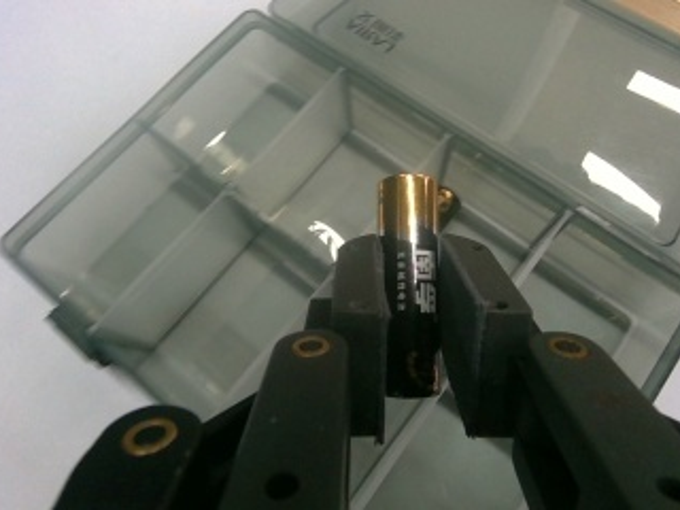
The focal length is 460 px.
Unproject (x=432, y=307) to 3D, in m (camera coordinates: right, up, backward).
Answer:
(0.018, -0.010, -0.091)

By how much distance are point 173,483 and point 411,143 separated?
17.1 centimetres

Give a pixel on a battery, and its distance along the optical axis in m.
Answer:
(406,287), 0.090 m

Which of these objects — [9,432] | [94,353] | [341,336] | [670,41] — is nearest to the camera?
[341,336]

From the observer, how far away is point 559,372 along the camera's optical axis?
2.36 inches

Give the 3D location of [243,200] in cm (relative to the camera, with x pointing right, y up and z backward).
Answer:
(-3.4, 1.9, -16.7)

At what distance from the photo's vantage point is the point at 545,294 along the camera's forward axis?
0.581 ft

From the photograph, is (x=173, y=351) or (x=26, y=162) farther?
(x=26, y=162)

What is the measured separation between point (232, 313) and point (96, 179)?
7.1 cm

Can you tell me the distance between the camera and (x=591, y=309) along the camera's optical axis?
17.4 cm

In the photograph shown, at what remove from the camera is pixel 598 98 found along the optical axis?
20.0 cm

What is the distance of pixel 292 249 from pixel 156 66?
0.123m

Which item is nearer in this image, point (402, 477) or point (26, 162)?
point (402, 477)

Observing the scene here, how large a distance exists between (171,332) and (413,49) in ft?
0.538

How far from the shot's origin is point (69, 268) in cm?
19.3

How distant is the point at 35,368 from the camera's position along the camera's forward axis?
191mm

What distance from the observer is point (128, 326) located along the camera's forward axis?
0.162 m

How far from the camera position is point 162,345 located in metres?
0.187
